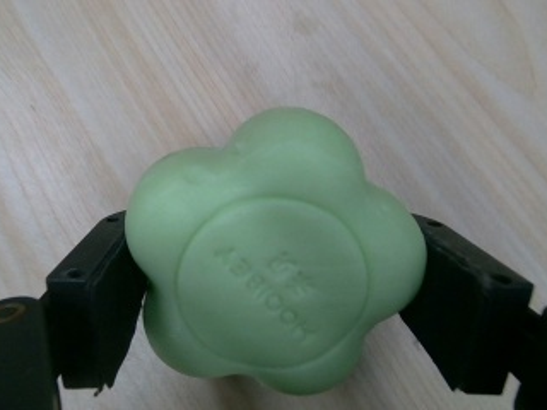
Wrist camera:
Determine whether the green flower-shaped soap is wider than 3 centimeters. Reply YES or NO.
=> YES
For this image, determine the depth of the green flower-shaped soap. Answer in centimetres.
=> That's 6.6 centimeters.
